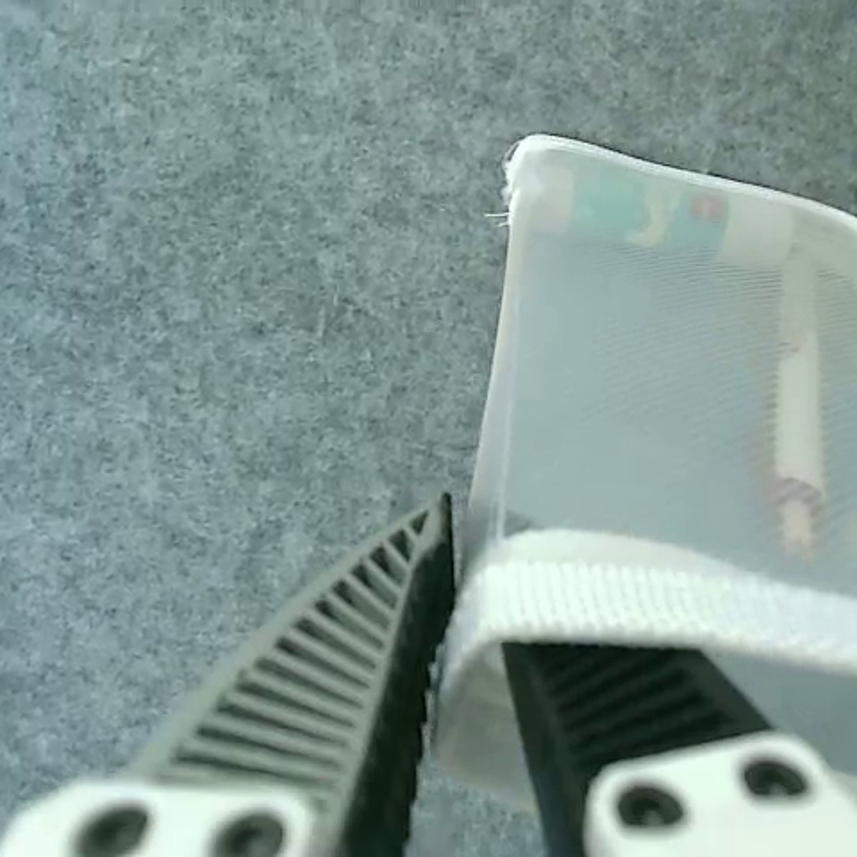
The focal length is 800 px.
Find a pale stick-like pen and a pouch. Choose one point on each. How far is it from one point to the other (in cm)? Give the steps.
Pale stick-like pen: pixel (797, 420), depth ~ 23.1 cm
Pouch: pixel (688, 375), depth ~ 23.8 cm
Gap across the image ~ 3.3 cm
Depth gap = 23.8 - 23.1 = 0.7 cm
Total distance = sqrt(gap across the image**2 + depth gap**2) = sqrt(3.3**2 + 0.7**2) = 3.4 cm
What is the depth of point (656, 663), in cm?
9.4
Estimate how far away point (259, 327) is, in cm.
26.0
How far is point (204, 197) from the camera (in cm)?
25.7
